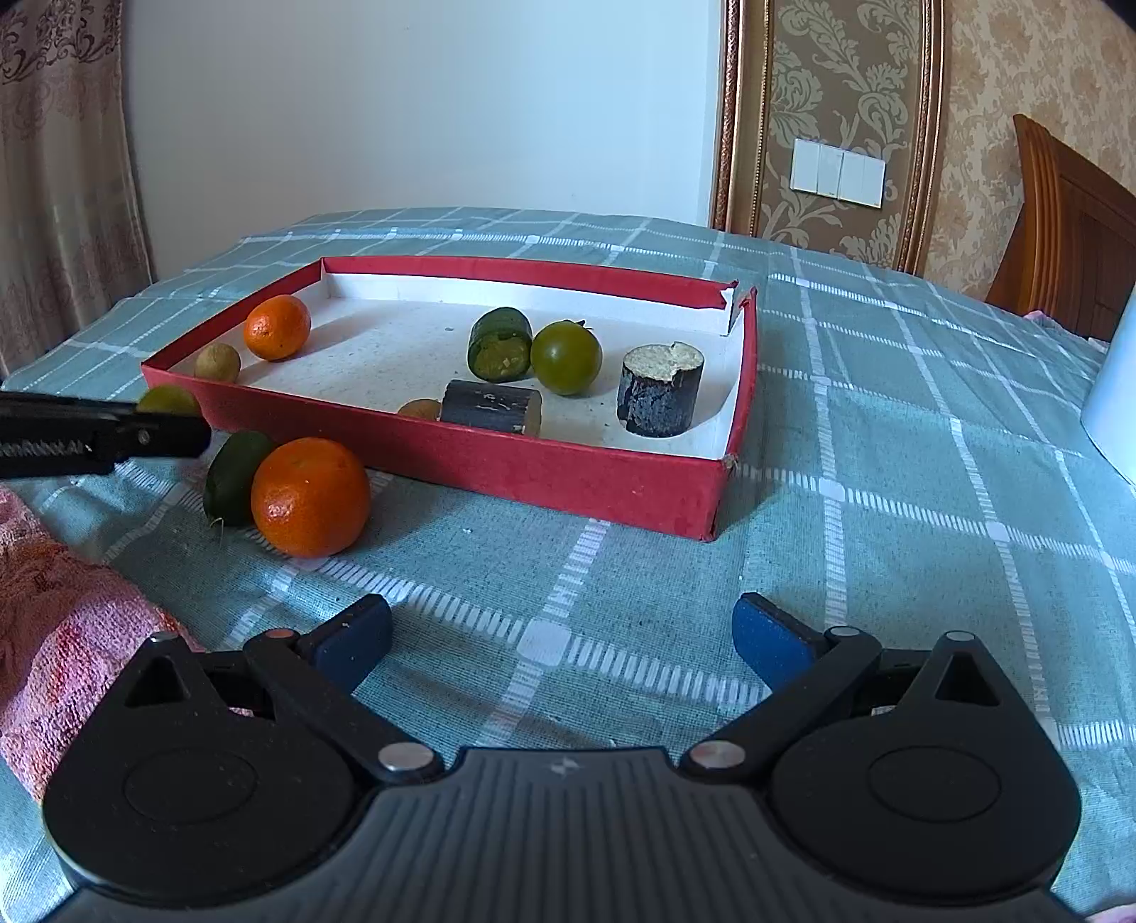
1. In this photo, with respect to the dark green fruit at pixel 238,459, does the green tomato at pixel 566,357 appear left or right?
Right
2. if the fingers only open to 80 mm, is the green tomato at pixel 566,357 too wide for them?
No
